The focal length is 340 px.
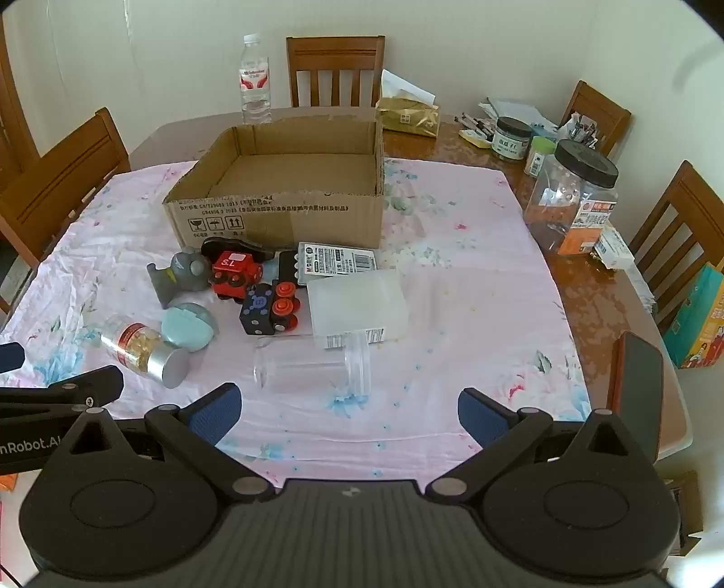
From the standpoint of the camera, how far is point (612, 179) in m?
0.294

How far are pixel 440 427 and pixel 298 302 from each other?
177 mm

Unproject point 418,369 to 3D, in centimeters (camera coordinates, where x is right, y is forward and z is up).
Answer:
(5.9, 29.5, -5.2)

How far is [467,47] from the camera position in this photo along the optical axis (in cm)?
100.9

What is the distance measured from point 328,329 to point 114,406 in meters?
0.225

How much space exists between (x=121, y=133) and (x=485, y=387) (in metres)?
1.888

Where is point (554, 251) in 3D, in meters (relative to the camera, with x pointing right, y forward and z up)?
(0.271, 0.389, 0.080)

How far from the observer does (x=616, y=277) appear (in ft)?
1.245

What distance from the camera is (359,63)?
41.77 inches

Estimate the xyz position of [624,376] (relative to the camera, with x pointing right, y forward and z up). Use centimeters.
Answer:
(29.5, 27.1, -7.1)

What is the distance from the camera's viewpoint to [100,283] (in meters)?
0.348

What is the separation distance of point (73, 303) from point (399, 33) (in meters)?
1.391

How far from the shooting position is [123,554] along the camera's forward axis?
0.102 ft

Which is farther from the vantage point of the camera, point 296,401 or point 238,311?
point 238,311

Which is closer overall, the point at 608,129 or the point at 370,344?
the point at 370,344

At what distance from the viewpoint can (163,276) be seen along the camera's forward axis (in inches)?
12.35

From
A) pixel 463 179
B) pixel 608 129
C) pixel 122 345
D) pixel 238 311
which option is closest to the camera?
pixel 122 345

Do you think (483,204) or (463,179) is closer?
(483,204)

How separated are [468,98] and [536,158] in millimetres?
974

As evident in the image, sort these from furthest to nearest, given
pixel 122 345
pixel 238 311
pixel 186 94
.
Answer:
1. pixel 186 94
2. pixel 238 311
3. pixel 122 345

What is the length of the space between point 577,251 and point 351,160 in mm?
372

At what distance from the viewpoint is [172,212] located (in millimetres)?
335

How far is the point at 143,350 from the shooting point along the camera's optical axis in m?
0.252
